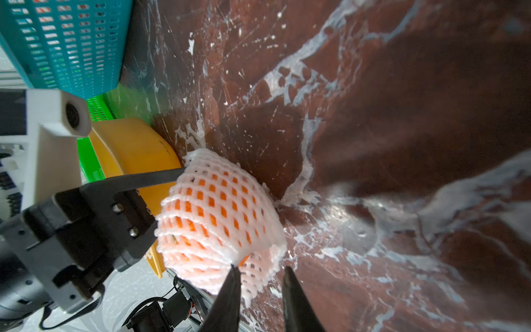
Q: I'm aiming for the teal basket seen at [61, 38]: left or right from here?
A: left
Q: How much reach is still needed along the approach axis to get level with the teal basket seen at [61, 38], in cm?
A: 14.7 cm
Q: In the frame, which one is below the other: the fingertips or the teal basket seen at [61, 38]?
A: the fingertips
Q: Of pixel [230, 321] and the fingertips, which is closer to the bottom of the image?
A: pixel [230, 321]
